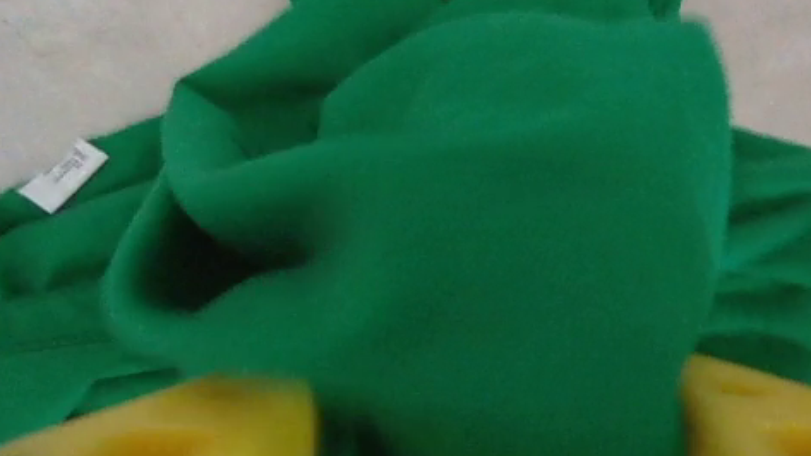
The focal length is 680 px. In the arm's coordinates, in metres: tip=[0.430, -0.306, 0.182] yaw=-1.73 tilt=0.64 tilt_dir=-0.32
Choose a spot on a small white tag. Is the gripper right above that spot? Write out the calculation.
Small white tag: at (66, 175)
Where the gripper would land: (484, 389)
Gap right in the picture ≈ -0.129 m
Gap up in the picture ≈ 0.047 m
Picture right, in the arm's axes = (cos(yaw), sin(yaw)) = (cos(-1.73), sin(-1.73)) = (-0.159, -0.987)
Picture up, in the arm's axes = (-sin(yaw), cos(yaw)) = (0.987, -0.159)
Move = gap right × picture right + gap up × picture up = -0.129 × (-0.159, -0.987) + 0.047 × (0.987, -0.159) = (0.067, 0.120) m
Target = tip + move = (0.430, -0.306) + (0.067, 0.120) = (0.497, -0.186) m
Length of the move = √(0.067² + 0.120²) = 0.137 m
Lined up (within 0.02 m)? 0.137 ≥ 0.02, so no
